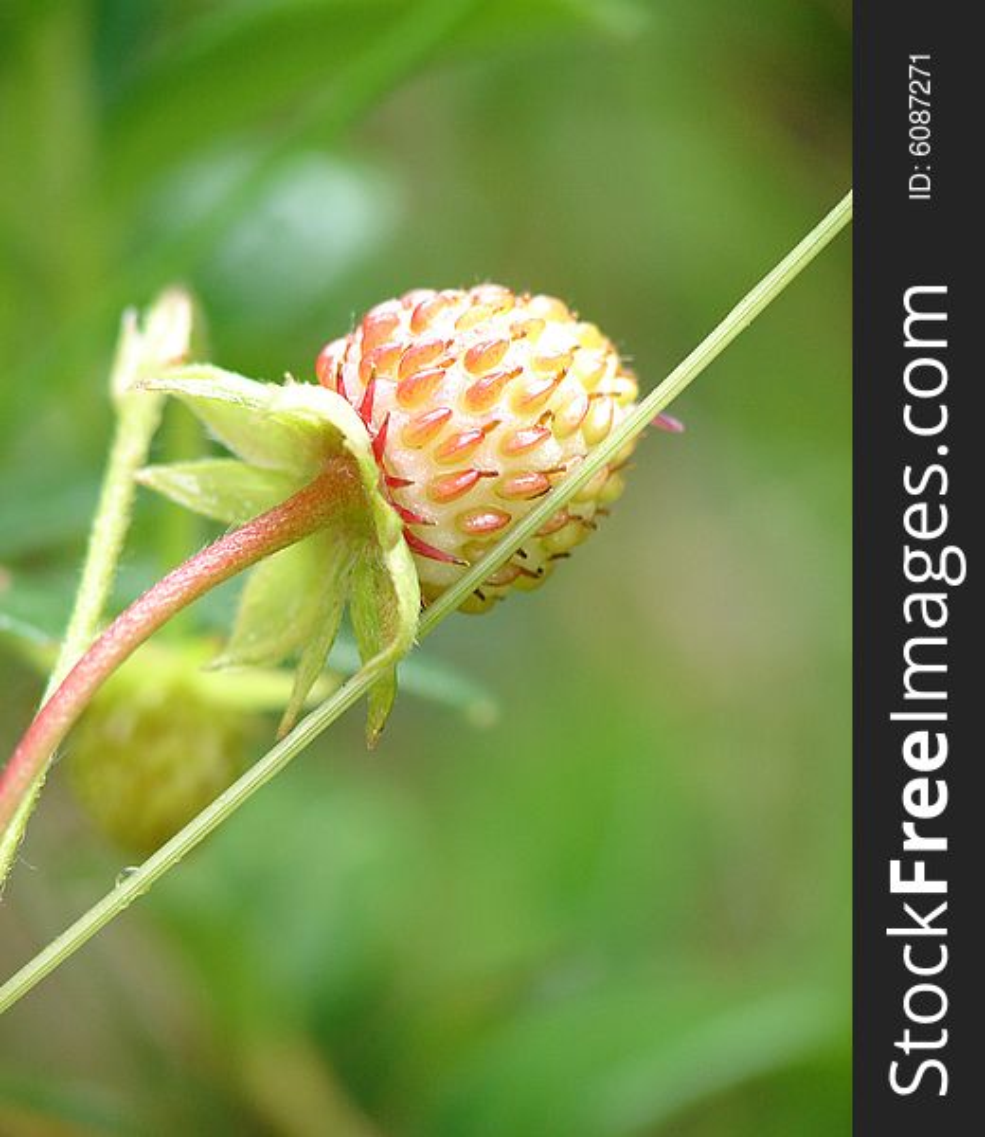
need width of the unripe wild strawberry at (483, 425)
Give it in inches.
It's about 0.4 in across.
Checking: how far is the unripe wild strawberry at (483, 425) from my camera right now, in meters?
Close to 0.103 m.
